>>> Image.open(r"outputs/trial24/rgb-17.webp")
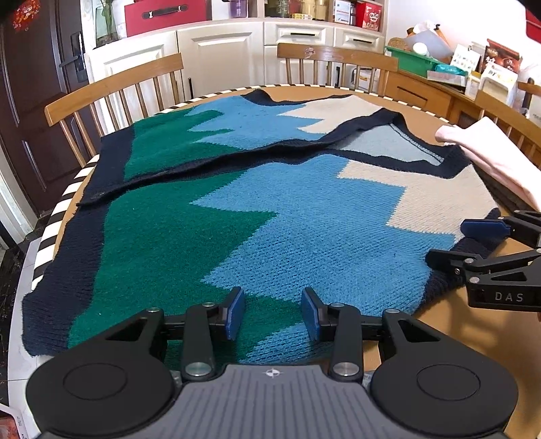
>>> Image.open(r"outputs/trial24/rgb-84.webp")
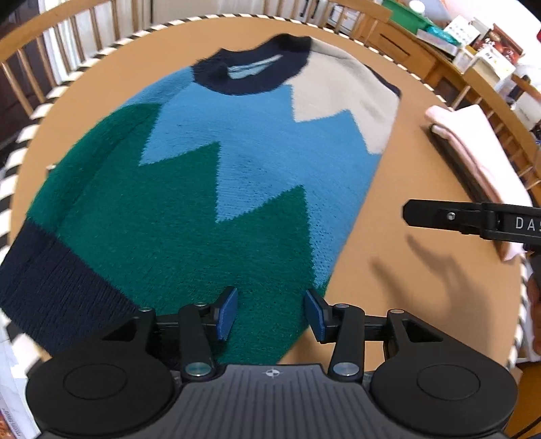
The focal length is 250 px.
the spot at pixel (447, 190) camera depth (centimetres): 30
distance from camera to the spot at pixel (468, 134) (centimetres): 31
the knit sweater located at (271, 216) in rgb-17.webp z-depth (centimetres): 21
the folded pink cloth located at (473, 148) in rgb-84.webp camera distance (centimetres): 29
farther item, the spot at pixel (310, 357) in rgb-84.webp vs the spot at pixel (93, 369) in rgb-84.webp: spot at pixel (310, 357) in rgb-84.webp
